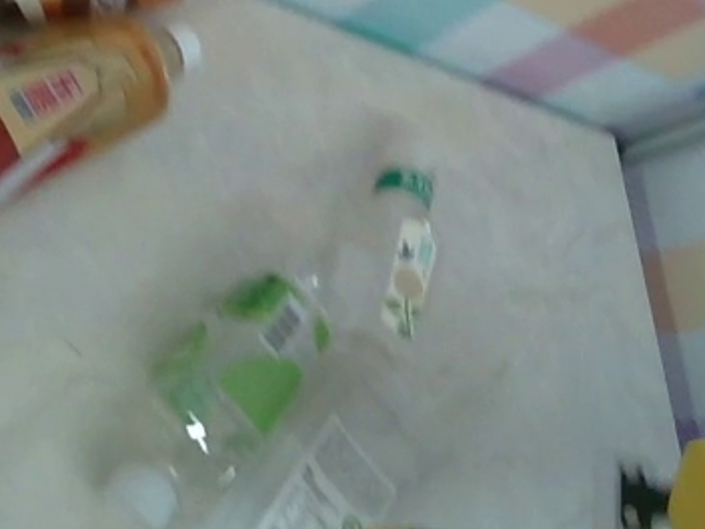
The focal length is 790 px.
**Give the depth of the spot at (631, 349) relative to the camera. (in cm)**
76.0 cm

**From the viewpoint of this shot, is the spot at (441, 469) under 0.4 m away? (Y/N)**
N

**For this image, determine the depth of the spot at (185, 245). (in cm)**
44.9 cm

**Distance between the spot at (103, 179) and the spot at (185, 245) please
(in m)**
0.061 m

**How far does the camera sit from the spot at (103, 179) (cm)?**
42.1 cm

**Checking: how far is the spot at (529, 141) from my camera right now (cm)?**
73.5 cm

